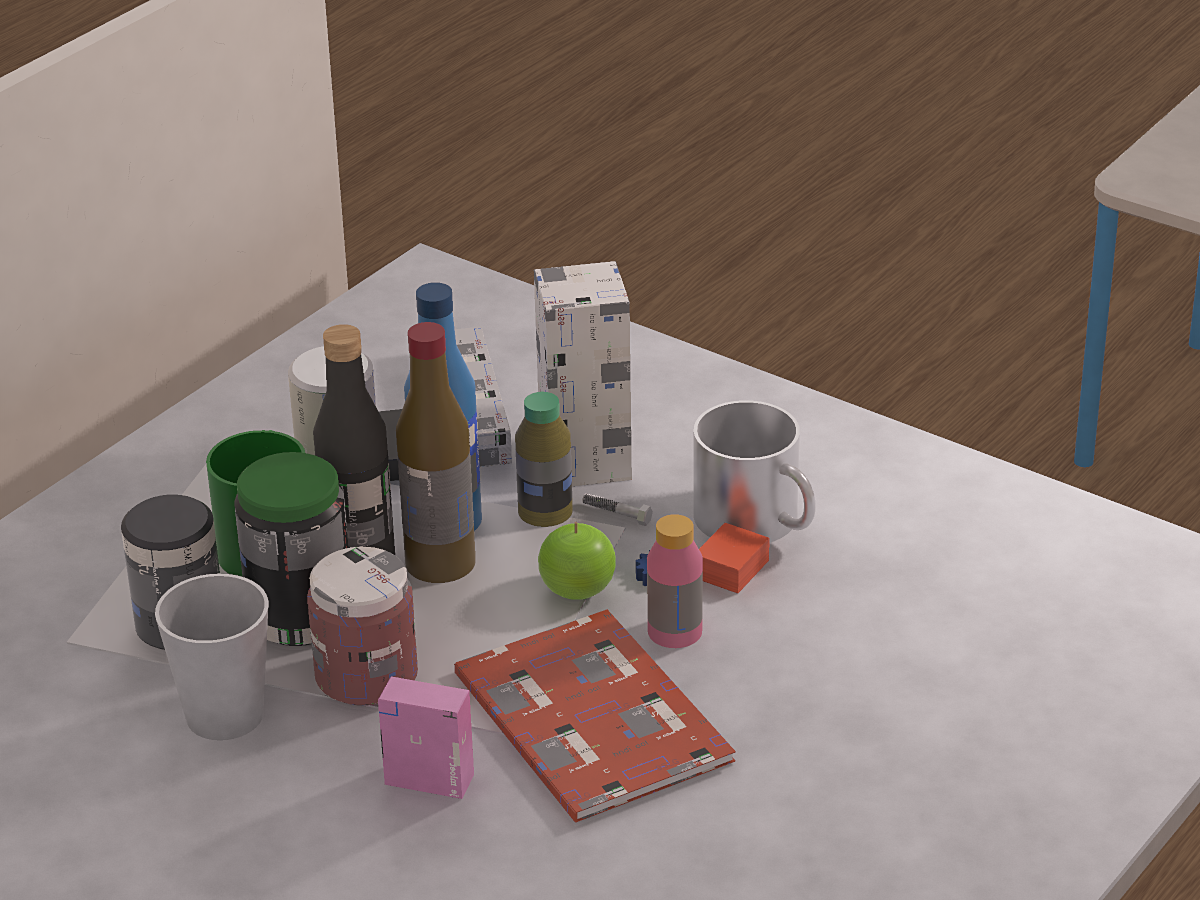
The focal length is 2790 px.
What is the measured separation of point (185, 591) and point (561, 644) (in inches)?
12.09

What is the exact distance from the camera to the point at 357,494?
7.542ft

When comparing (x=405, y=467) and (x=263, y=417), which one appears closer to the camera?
(x=405, y=467)

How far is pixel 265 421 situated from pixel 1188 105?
187.3 cm

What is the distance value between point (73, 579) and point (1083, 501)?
0.873 m

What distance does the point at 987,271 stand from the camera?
14.741 ft

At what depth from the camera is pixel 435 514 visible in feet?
7.584

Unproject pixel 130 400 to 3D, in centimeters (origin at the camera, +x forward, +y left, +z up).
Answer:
(271.3, 45.6, 4.8)

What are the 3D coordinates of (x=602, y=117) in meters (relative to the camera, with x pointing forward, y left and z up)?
(4.949, -0.004, 0.589)

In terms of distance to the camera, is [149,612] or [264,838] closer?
[264,838]

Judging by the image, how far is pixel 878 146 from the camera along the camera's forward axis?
4.843 metres

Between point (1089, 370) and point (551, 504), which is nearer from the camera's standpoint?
point (551, 504)

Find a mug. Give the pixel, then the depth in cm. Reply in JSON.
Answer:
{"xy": [749, 470], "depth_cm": 234.6}

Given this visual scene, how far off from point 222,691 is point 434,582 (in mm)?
258

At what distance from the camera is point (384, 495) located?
231.8 cm

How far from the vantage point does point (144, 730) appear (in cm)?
220.5

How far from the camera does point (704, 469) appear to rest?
93.25 inches

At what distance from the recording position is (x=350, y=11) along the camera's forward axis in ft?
17.450
